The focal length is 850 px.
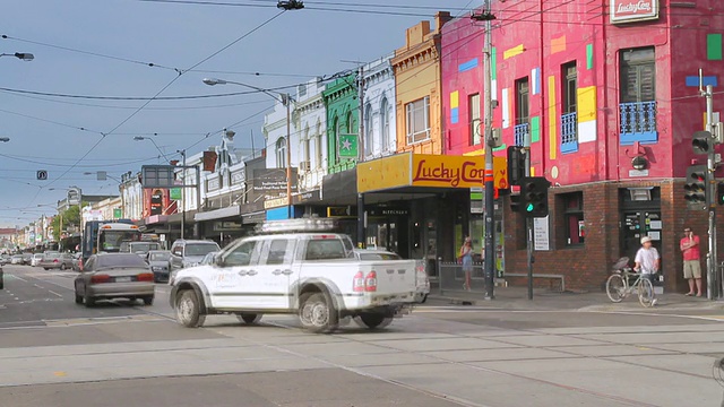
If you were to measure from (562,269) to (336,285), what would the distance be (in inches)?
539

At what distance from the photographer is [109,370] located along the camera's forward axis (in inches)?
443

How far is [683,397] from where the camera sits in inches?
368

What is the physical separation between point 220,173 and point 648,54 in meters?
45.9

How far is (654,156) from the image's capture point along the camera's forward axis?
24.8 metres

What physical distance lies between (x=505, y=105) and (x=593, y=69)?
4810mm

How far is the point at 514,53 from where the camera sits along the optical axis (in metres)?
29.6

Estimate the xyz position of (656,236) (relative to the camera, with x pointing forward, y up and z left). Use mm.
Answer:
(24922, -976, -8620)

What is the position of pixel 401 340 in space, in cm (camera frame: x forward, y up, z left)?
(1446, -233, -66)

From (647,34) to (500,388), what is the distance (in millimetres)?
17962

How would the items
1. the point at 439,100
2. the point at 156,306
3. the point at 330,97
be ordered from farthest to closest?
the point at 330,97
the point at 439,100
the point at 156,306

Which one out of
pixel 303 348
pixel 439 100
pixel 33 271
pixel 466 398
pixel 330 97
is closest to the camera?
pixel 466 398

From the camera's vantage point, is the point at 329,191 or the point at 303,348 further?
the point at 329,191

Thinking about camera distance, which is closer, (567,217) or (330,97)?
(567,217)

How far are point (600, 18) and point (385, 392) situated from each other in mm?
19152

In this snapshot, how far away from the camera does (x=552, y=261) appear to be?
90.0ft

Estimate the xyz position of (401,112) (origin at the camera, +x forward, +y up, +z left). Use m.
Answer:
(36.22, 3.87, -1.66)

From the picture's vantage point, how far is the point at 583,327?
1684 centimetres

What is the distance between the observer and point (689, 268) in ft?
76.2

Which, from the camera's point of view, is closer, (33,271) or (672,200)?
(672,200)

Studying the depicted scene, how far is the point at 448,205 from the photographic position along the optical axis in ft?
112

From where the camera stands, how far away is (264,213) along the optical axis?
46688 millimetres

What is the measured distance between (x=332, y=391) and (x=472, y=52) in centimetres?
2350
